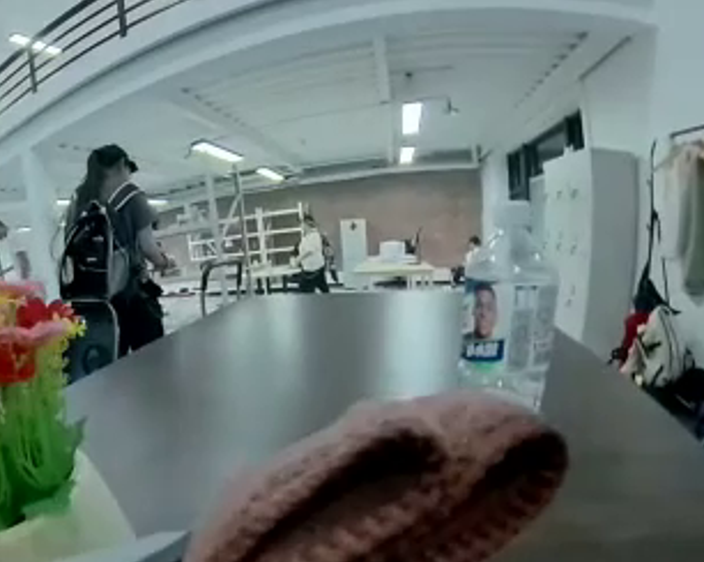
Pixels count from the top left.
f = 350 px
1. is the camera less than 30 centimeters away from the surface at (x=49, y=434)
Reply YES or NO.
YES
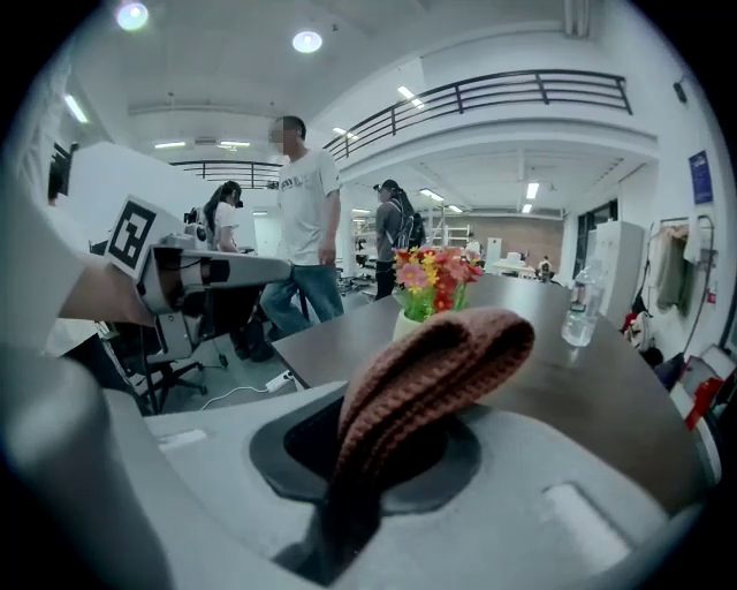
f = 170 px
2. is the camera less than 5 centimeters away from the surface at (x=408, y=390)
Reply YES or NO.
NO
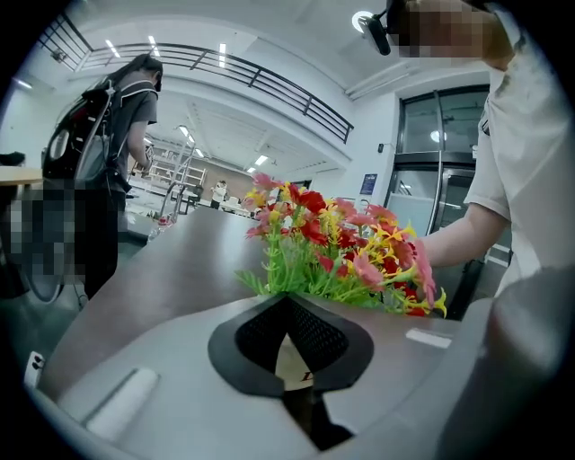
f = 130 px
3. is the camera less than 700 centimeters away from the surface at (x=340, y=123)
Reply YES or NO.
YES
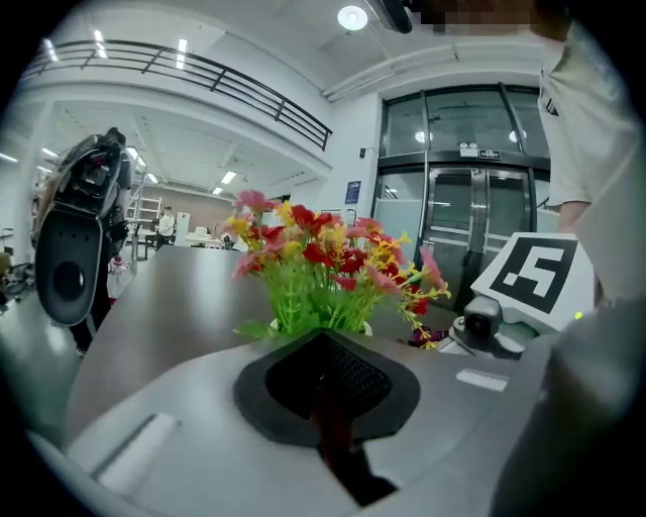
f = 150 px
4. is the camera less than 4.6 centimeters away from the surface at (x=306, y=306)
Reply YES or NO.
NO
